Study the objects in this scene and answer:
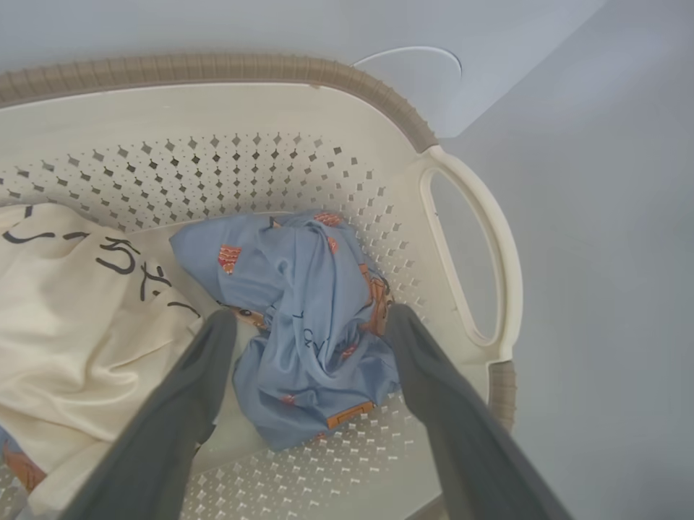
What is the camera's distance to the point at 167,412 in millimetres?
71

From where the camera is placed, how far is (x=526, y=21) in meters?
0.21

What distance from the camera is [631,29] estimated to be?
20.38 inches

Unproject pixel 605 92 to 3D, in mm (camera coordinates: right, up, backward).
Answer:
(324, 211, -467)

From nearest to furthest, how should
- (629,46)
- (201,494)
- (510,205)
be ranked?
(201,494)
(510,205)
(629,46)

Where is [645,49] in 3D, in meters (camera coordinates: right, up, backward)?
(0.416, 0.295, -0.517)

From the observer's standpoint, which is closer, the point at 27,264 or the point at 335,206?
the point at 27,264

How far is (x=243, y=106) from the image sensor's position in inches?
7.36

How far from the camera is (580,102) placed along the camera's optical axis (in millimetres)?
448

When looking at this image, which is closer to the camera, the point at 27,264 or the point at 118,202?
the point at 27,264

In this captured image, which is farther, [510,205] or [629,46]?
[629,46]

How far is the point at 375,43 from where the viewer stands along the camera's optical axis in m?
0.20

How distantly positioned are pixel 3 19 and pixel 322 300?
17.9 cm

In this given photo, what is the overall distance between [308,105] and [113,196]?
0.427 feet

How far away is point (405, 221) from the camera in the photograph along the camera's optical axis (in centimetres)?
21.5

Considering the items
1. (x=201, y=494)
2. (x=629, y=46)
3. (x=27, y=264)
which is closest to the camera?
(x=27, y=264)

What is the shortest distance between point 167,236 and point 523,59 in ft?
0.90

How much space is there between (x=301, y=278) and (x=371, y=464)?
4.47 inches

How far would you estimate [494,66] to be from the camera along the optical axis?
24.8 centimetres

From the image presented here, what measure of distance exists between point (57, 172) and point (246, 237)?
0.11 m

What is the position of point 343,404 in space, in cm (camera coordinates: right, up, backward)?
(-0.3, -9.7, -23.1)

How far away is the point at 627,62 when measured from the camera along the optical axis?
49.7cm

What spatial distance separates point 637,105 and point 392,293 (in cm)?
47.6
